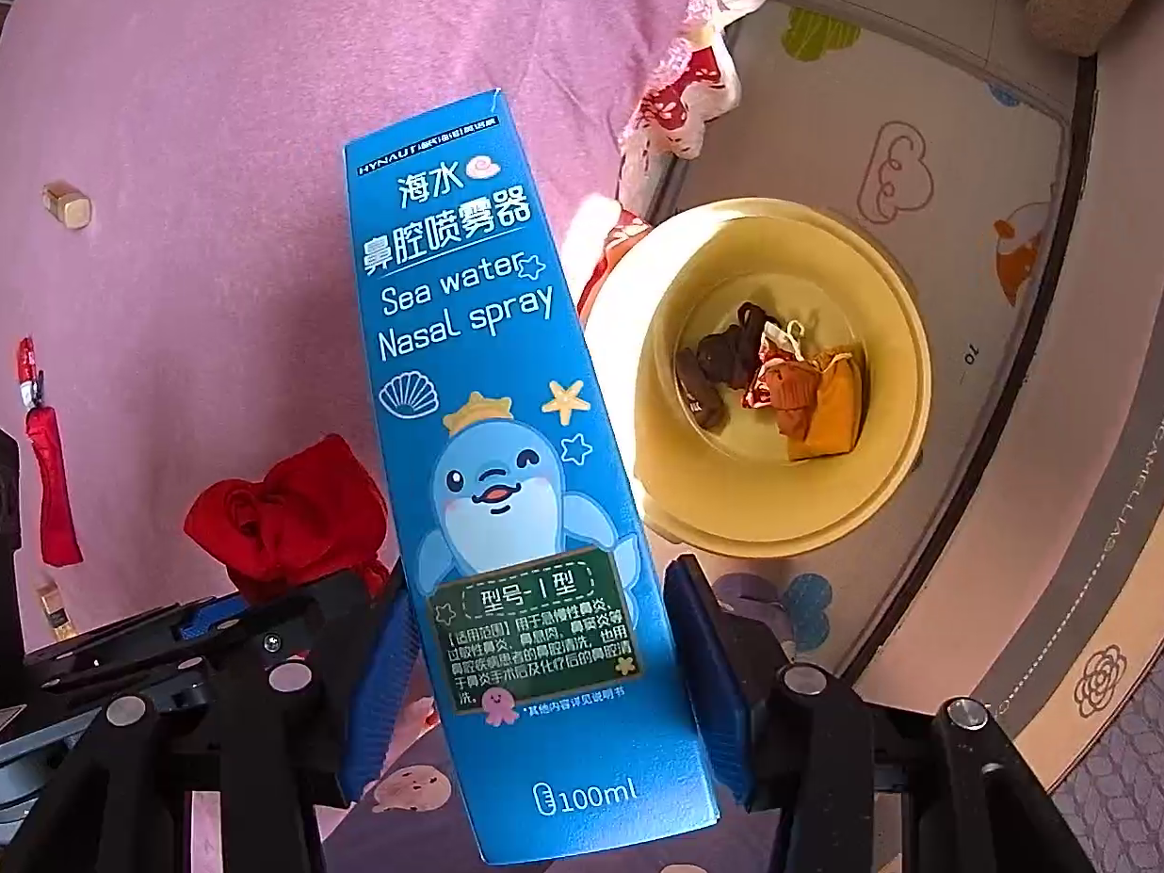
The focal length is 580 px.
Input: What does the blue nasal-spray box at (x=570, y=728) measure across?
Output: I'd put it at 4.4 centimeters.
